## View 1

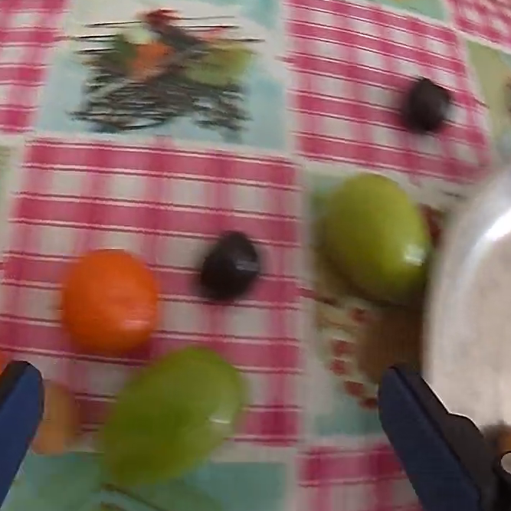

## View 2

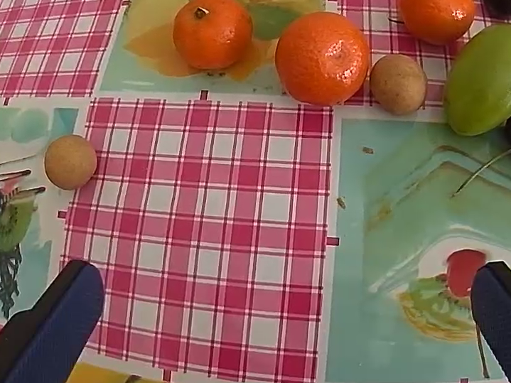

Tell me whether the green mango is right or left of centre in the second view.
right
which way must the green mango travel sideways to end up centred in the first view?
right
